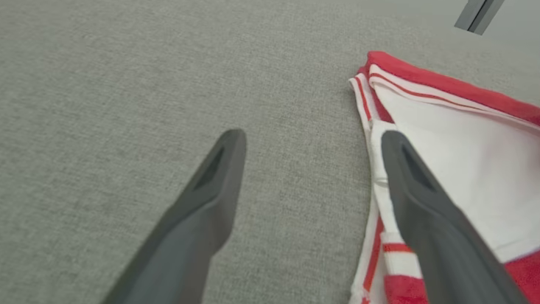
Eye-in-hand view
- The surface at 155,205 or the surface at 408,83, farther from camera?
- The surface at 408,83.
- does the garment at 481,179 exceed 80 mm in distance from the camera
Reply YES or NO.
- YES.
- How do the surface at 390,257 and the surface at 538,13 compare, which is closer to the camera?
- The surface at 390,257.
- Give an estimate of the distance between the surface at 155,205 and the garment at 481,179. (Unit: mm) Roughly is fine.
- 176 mm.
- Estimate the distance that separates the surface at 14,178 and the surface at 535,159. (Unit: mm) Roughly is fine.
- 282 mm.
